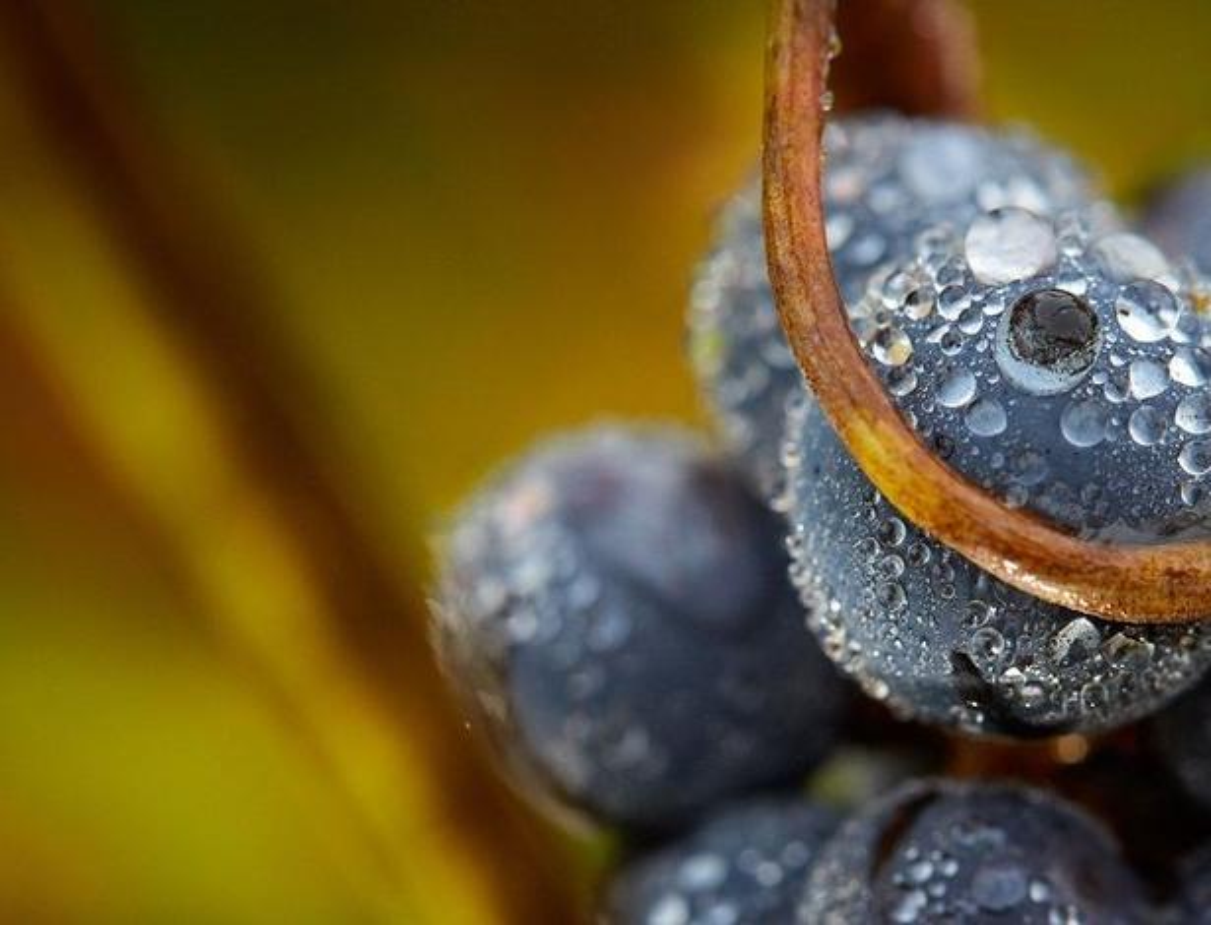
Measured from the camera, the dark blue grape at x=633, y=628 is 9 centimeters away.
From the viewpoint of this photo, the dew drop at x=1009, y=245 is 7 centimeters away.
